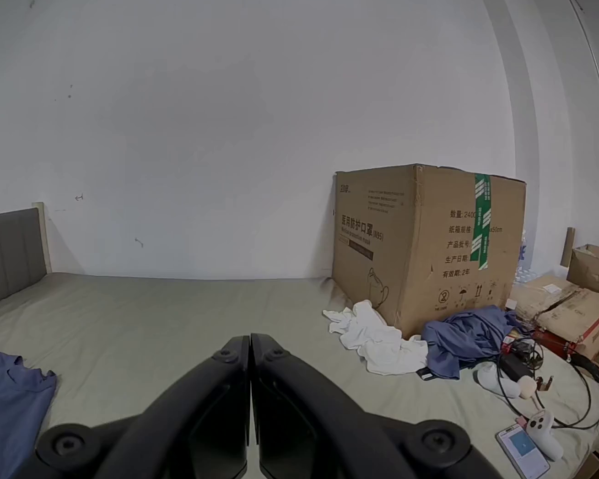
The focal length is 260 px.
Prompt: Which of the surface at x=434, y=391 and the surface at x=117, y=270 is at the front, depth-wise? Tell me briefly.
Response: Should be the surface at x=434, y=391.

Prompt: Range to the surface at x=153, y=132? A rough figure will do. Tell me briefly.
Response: About 96 cm.

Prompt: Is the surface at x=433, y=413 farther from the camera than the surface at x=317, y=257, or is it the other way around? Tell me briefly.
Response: The surface at x=317, y=257 is the farther one.

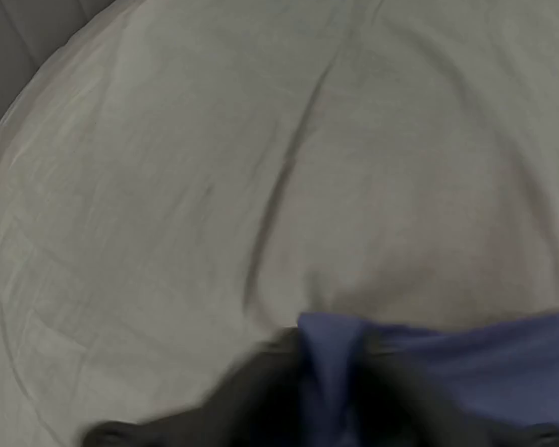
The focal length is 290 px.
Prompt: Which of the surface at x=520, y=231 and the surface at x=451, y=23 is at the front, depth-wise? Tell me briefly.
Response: Should be the surface at x=520, y=231.

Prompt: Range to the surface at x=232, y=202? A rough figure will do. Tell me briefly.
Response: About 14 cm.

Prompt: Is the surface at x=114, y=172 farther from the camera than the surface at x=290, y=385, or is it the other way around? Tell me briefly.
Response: The surface at x=114, y=172 is the farther one.

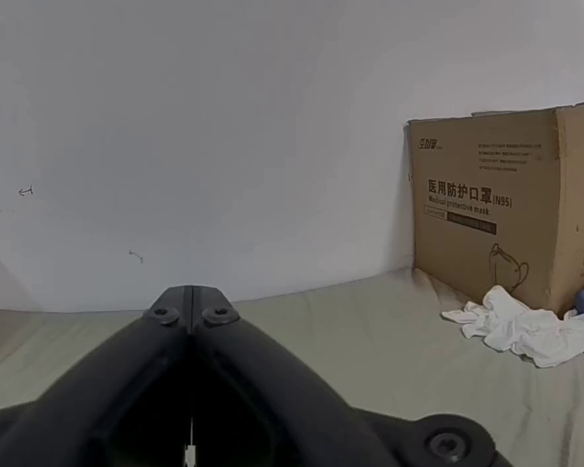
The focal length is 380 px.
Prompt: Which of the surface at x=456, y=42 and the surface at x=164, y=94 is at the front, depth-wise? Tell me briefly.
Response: Should be the surface at x=164, y=94.

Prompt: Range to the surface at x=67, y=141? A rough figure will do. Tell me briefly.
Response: About 93 cm.

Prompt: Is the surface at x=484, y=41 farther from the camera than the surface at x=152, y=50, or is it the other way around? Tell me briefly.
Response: The surface at x=484, y=41 is the farther one.

